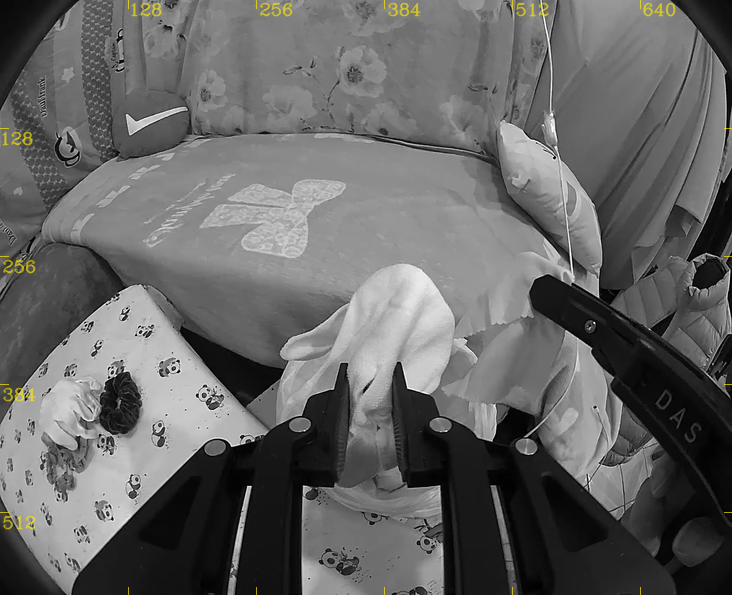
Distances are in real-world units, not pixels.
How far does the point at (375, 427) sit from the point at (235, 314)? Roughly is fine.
39 centimeters
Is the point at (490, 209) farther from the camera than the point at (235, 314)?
yep
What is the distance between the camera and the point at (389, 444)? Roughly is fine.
11 centimeters
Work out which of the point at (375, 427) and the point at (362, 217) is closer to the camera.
the point at (375, 427)
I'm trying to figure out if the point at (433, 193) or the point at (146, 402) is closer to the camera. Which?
the point at (146, 402)
